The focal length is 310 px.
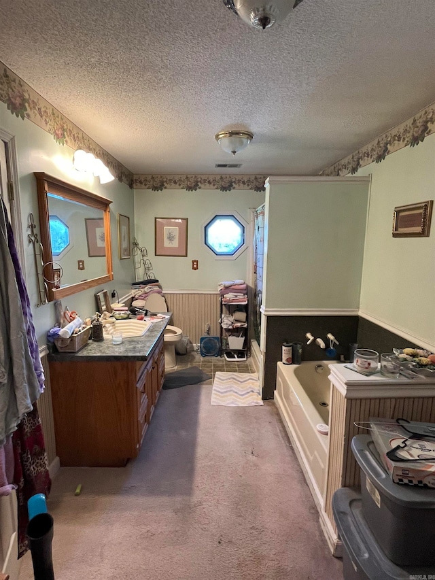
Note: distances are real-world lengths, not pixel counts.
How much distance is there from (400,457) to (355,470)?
42 cm

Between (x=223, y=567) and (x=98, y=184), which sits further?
(x=98, y=184)

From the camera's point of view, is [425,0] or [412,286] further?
[412,286]

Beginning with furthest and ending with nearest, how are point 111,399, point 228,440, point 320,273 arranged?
point 320,273 → point 228,440 → point 111,399

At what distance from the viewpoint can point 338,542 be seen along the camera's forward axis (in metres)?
1.51

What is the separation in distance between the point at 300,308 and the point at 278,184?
113 cm

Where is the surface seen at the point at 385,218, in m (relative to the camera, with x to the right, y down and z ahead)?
(1.32, -0.56, 2.41)

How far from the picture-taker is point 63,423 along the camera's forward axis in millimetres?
2023

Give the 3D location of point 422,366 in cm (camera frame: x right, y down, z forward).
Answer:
(99, 37, 147)

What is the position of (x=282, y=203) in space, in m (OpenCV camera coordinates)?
(0.57, -0.76, 2.70)

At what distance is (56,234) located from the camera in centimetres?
204

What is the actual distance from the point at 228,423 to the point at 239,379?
811mm

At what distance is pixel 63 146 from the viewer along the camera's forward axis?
209 centimetres

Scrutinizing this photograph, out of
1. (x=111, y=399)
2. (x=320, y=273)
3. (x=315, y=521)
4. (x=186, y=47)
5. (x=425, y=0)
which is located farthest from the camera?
(x=320, y=273)

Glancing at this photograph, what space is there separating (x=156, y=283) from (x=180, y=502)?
2.68 meters

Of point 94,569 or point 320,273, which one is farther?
point 320,273

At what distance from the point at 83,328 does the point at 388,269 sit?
7.53ft

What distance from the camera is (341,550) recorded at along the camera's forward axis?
1.50 m

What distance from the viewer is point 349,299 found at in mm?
2834

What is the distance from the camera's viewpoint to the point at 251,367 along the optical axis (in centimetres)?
375

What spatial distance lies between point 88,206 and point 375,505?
2631 millimetres

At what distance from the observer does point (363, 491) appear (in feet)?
4.33

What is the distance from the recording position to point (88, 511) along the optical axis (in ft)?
5.70
